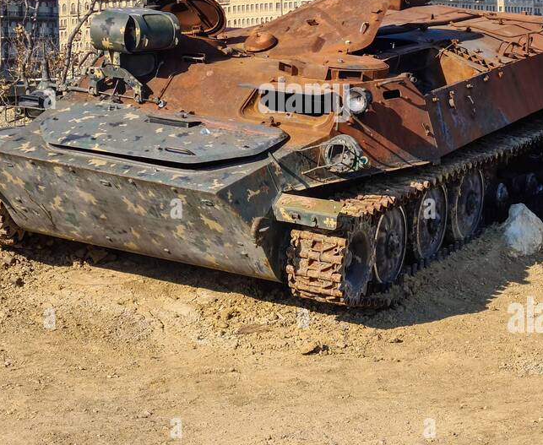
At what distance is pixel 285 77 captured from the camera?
440 inches

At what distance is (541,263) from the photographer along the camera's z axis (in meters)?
13.2

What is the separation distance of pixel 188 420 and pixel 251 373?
51.3 inches

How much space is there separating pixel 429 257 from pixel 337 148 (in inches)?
103

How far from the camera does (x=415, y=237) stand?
11.8 metres

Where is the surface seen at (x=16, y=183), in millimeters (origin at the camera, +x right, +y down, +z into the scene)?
(-2408, -371, 10732)

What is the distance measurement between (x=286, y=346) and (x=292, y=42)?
394 cm

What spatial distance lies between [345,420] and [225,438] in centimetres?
93

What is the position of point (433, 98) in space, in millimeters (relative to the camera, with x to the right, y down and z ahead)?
(1722, -1316, 11875)

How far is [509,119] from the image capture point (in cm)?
1412

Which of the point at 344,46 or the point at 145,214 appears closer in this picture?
the point at 145,214

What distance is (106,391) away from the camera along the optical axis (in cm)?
892

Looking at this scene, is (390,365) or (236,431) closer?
(236,431)

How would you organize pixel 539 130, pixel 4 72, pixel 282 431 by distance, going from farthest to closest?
1. pixel 4 72
2. pixel 539 130
3. pixel 282 431

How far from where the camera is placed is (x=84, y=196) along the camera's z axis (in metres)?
10.3

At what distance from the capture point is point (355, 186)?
35.3 ft

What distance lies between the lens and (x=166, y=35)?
11.8 m

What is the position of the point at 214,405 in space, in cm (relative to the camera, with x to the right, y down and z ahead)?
(-42, 136, 856)

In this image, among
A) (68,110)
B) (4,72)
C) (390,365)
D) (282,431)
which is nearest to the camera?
(282,431)

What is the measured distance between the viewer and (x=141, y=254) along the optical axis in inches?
438

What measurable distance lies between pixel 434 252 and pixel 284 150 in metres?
3.07

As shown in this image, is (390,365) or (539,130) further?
(539,130)

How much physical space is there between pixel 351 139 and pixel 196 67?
2488 millimetres
